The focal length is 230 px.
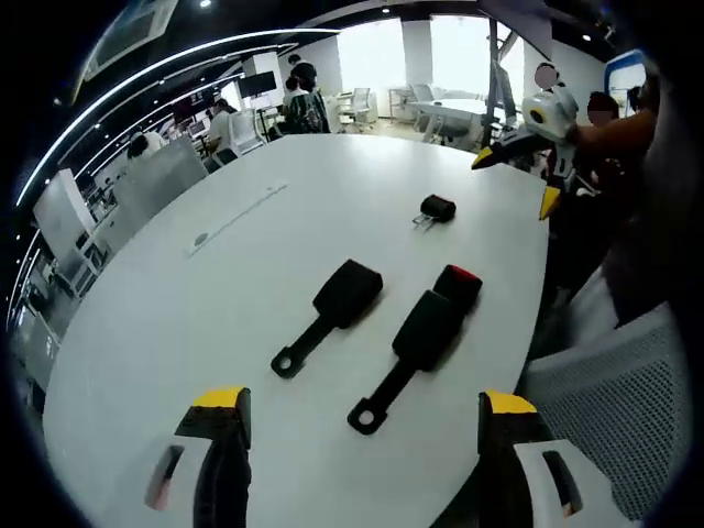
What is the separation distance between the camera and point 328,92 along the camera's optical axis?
3241 millimetres

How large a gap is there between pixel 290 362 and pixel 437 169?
0.497m

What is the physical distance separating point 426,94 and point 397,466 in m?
2.866

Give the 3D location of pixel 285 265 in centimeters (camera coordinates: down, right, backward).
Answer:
(-2.0, -10.9, -32.6)

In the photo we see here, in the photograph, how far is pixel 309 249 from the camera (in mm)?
342

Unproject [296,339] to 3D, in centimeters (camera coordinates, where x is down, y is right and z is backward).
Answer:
(6.8, -7.2, -24.9)

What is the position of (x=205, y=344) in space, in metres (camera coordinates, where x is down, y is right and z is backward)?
(0.087, -0.207, -0.251)

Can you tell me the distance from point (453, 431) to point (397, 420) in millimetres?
55

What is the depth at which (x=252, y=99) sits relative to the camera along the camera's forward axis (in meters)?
2.572

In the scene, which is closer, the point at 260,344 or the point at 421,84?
the point at 260,344

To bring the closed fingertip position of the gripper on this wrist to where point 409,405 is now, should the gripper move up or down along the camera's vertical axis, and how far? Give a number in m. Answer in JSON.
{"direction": "down", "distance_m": 0.060}

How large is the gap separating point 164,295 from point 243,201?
28.3cm

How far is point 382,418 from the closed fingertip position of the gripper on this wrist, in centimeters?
9.9

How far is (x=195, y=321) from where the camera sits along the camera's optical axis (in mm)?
275

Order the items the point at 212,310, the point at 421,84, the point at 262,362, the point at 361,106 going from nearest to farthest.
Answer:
the point at 262,362
the point at 212,310
the point at 421,84
the point at 361,106

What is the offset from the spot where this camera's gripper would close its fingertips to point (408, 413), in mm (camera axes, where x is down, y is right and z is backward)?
(66, 41, -72)

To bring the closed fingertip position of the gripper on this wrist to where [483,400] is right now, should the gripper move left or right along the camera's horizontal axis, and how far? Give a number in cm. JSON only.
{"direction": "right", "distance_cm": 5.3}

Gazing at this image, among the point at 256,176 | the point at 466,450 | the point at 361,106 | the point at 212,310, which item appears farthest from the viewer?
the point at 361,106

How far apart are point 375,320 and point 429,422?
12.5 cm

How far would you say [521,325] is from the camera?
0.225 m

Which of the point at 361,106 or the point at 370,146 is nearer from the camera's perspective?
the point at 370,146

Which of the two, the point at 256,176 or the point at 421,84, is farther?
the point at 421,84

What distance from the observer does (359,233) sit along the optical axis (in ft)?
1.158

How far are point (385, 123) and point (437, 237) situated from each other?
12.849 feet

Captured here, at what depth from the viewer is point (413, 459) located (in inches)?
6.19

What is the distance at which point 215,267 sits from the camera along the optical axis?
0.344 m

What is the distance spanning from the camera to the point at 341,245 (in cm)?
33.9
